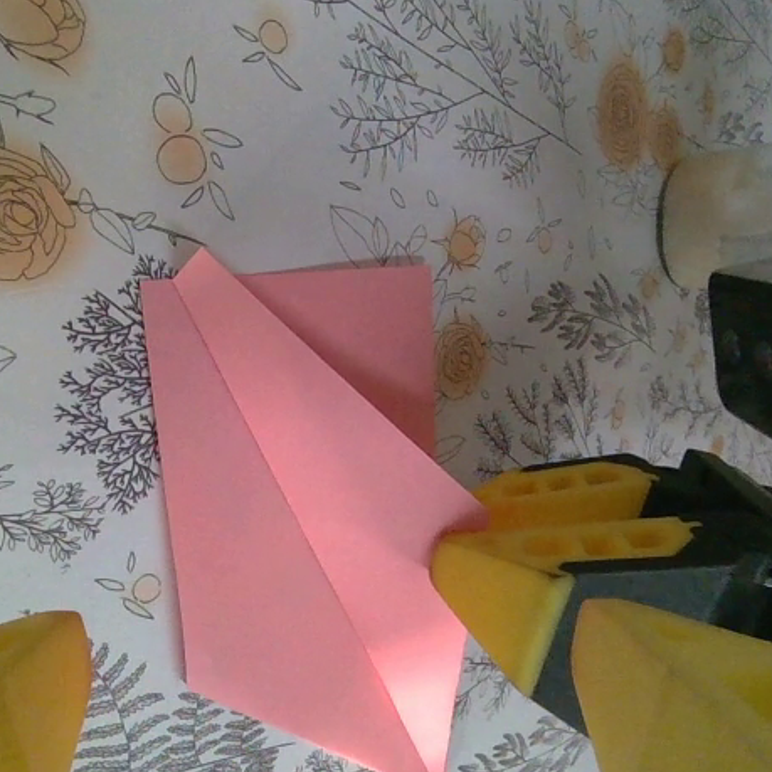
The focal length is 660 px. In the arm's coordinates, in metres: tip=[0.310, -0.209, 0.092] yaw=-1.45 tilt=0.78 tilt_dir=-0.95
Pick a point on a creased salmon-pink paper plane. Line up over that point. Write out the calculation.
Creased salmon-pink paper plane: pixel (310, 505)
Going straight down, the gripper lands at: (112, 523)
Offset right in the picture: about 0.054 m
Offset up in the picture: about -0.005 m, after correcting for the viewing angle (in raw pixels, the point is above the landing spot)
Picture right, in the arm's axes = (cos(yaw), sin(yaw)) = (cos(-1.45), sin(-1.45)) = (0.121, -0.993)
Picture up, in the arm's axes = (-sin(yaw), cos(yaw)) = (0.993, 0.121)
Move = offset right * picture right + offset up * picture up = 0.054 * (0.121, -0.993) + (-0.005) * (0.993, 0.121) = (0.002, -0.054) m
Target = tip + move = (0.310, -0.209) + (0.002, -0.054) = (0.312, -0.263) m
Distance to move = sqrt(0.002^2 + (-0.054)^2) = 0.054 m
Already lined up (within 0.02 m)? 0.054 >= 0.02, so no
